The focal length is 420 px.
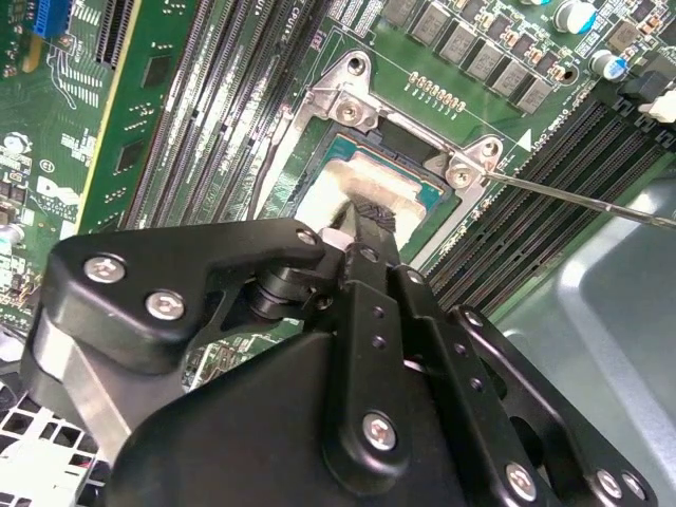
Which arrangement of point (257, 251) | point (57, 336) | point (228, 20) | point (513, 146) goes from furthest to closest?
point (513, 146) → point (228, 20) → point (257, 251) → point (57, 336)

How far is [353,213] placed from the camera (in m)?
0.149

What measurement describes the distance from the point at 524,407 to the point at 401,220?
3.12 inches

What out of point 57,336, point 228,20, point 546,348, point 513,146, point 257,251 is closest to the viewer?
point 57,336

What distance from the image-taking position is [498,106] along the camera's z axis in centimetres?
14.1

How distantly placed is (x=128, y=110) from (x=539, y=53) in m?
0.125

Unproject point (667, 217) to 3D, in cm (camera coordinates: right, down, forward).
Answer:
(12.3, -1.3, 15.4)

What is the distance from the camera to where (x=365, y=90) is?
0.448 feet

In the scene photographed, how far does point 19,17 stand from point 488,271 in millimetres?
181

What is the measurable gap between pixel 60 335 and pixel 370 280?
69 mm

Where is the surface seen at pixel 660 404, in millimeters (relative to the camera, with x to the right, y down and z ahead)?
(100, 47, 128)

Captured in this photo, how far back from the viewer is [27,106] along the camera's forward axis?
14.3 centimetres

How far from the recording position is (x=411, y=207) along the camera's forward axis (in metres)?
0.156

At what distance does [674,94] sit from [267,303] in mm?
132

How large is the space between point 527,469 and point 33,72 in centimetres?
17.6

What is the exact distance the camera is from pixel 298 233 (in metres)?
0.115

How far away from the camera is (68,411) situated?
72mm

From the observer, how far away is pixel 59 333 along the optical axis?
0.065 m

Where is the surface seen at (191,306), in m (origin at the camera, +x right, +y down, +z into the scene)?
(-0.025, 0.009, 0.071)

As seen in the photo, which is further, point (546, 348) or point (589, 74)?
point (546, 348)

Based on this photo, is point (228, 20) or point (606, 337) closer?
point (228, 20)

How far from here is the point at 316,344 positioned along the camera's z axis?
3.25 inches

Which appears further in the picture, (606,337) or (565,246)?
(565,246)
